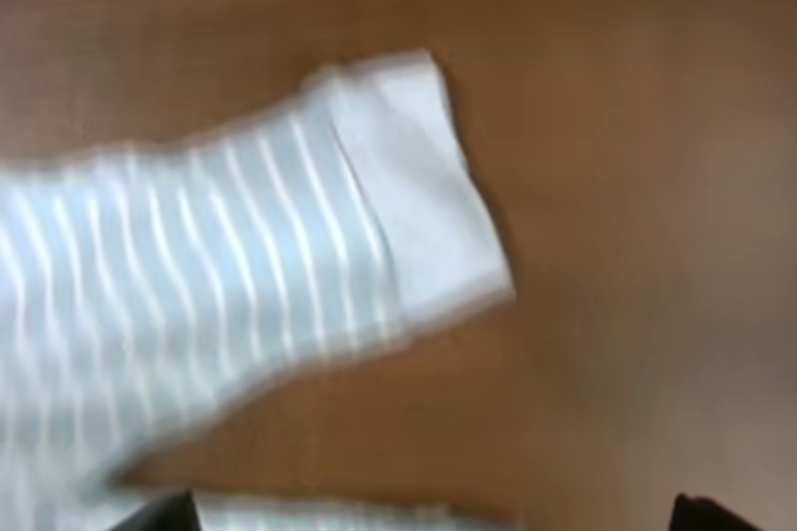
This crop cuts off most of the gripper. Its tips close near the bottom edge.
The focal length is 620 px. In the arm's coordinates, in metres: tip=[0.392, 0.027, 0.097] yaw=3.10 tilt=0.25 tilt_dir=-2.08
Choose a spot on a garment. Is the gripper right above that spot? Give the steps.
Garment: pixel (99, 289)
Spot straight below the gripper: (414, 336)
Offset right in the image: about -0.096 m
Offset up in the image: about 0.017 m
Image right, in the arm's axes = (cos(yaw), sin(yaw)) = (cos(3.10), sin(3.10)) = (-0.999, 0.042)
Image up, in the arm's axes = (-sin(yaw), cos(yaw)) = (-0.042, -0.999)
Move = offset right * image right + offset up * image up = -0.096 * (-0.999, 0.042) + 0.017 * (-0.042, -0.999) = (0.095, -0.021) m
Target = tip + move = (0.392, 0.027) + (0.095, -0.021) = (0.487, 0.006) m
Length of the move = sqrt(0.095^2 + (-0.021)^2) = 0.097 m
Lined up (within 0.02 m)? 0.097 >= 0.02, so no
